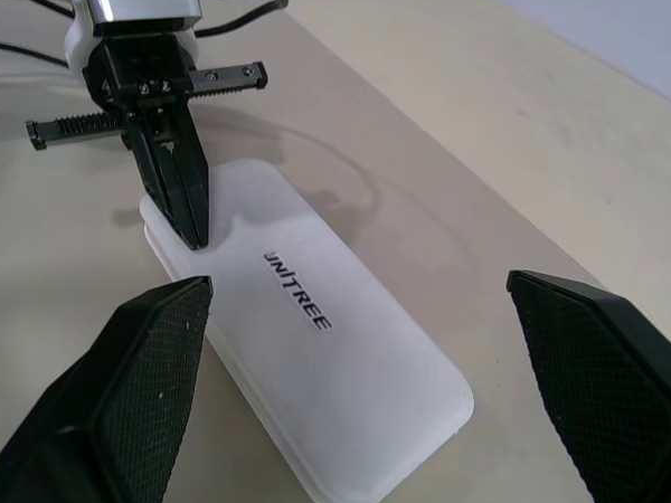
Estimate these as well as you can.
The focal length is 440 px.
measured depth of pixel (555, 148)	16.9 inches
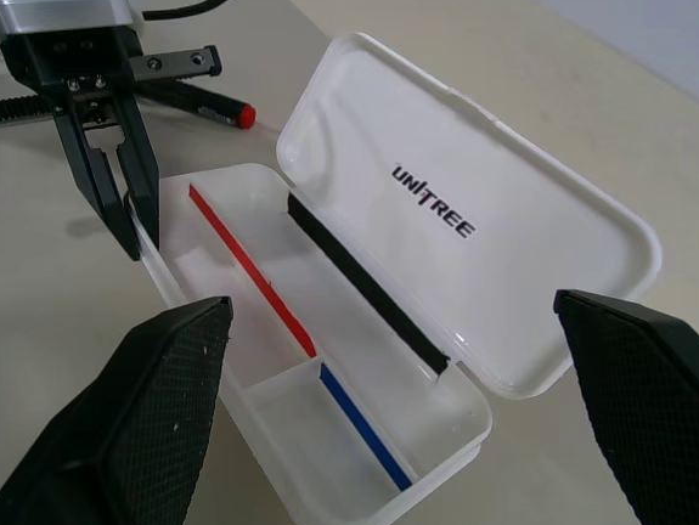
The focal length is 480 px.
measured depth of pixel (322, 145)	10.7 inches
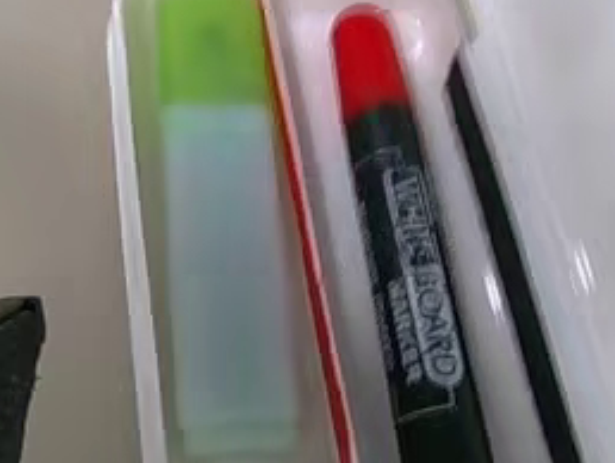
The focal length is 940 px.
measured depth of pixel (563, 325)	8.4 inches
